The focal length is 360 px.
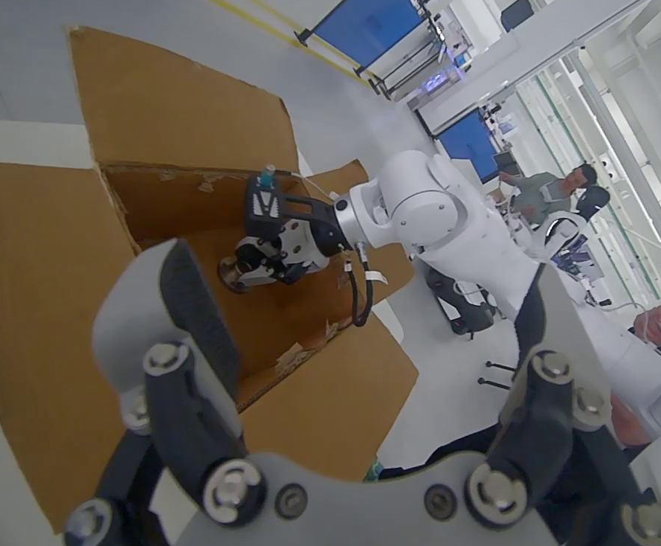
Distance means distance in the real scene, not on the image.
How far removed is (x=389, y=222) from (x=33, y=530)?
1.380 feet

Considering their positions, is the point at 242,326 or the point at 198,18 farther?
the point at 198,18

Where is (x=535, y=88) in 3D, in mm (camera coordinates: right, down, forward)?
(3073, -2767, 4882)

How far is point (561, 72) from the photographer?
4.687m

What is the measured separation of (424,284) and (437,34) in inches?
136.88

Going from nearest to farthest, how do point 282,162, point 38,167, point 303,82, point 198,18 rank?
point 38,167, point 282,162, point 198,18, point 303,82

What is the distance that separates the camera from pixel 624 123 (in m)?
4.564

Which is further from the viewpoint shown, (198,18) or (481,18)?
(481,18)

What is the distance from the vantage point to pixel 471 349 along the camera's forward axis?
2.978 metres

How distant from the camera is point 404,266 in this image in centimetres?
61.7

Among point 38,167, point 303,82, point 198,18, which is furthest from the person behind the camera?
point 303,82

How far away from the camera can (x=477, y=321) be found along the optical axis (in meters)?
2.778

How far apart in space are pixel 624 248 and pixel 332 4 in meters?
5.063

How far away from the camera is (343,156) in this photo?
2.802m

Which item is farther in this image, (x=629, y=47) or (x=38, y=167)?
(x=629, y=47)

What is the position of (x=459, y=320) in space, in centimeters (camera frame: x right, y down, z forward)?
(104.4, 39.2, 283.4)

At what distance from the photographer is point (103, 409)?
0.723 feet

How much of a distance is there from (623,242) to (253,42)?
546.8cm

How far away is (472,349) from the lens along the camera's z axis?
3.001 meters

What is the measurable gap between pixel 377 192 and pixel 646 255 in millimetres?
6196

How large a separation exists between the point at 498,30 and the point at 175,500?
610.7 cm

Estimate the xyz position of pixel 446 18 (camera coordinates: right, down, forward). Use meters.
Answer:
(1.615, -3.586, 4.621)

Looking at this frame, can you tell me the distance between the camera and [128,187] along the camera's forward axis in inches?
13.69
